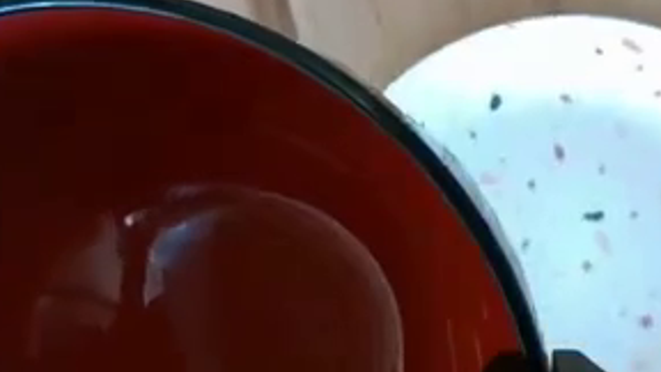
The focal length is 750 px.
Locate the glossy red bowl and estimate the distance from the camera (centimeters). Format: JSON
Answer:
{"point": [122, 311], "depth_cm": 14.8}
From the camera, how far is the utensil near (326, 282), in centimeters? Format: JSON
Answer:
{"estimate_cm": null}
